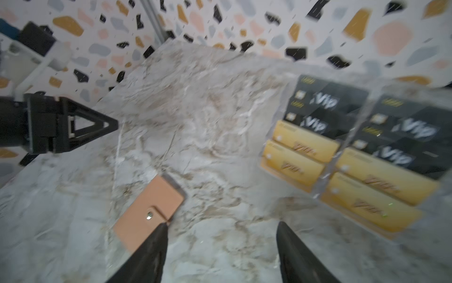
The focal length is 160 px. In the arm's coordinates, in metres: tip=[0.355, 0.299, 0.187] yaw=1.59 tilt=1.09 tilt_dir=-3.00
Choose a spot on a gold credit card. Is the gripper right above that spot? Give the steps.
Gold credit card: at (394, 180)
Where the gripper would land: (248, 247)
Error right in the picture: about 0.180 m
Error up in the picture: about 0.055 m
Picture right, in the arm's axes = (cos(yaw), sin(yaw)) = (cos(1.59), sin(1.59)) = (-0.019, 1.000)
Picture up, in the arm's axes = (-sin(yaw), cos(yaw)) = (-1.000, -0.019)
Move = error right * picture right + error up * picture up = 0.180 * (-0.019, 1.000) + 0.055 * (-1.000, -0.019) = (-0.058, 0.179) m
New position = tip + move = (0.355, 0.299) + (-0.058, 0.179) = (0.297, 0.478) m
Length of the move = sqrt((-0.058)^2 + 0.179^2) = 0.188 m
Lined up (within 0.02 m)? 0.188 >= 0.02, so no
